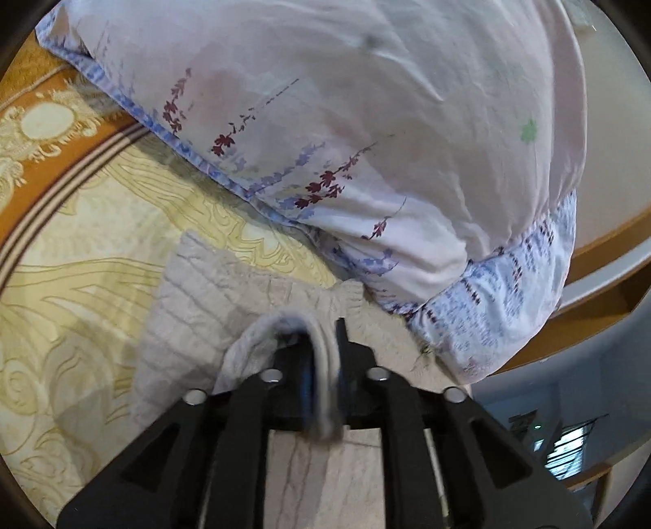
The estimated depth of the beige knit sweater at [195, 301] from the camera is 9.5 cm.
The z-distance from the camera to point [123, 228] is 9.3 cm.
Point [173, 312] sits 8.7 cm from the camera.
